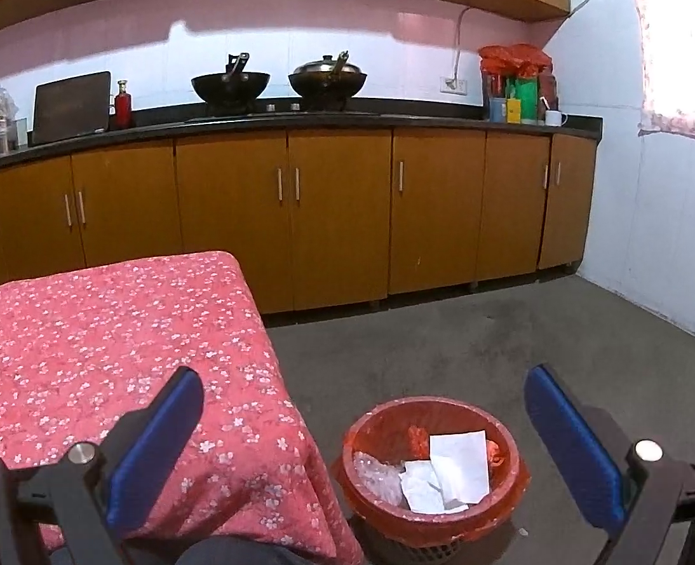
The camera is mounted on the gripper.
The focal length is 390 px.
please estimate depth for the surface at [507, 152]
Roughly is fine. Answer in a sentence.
The surface at [507, 152] lies at roughly 1.5 meters from the camera.

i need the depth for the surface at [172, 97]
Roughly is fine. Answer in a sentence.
The distance from the camera to the surface at [172, 97] is 1.5 meters.

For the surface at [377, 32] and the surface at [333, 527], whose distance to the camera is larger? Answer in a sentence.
Looking at the surface at [377, 32] and the surface at [333, 527], the one further back is the surface at [377, 32].

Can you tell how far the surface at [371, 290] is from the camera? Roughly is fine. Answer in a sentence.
The camera is separated from the surface at [371, 290] by 1.5 meters.

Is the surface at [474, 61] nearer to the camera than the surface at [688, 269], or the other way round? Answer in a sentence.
Comparing the surface at [688, 269] with the surface at [474, 61], the nearer to the camera is the surface at [688, 269].

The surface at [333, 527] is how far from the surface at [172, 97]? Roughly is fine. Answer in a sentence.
The direct distance between the surface at [172, 97] and the surface at [333, 527] works out to 1.8 meters.

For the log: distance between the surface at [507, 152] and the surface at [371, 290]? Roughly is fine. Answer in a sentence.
Measured point to point, the surface at [507, 152] and the surface at [371, 290] are 0.8 meters apart.

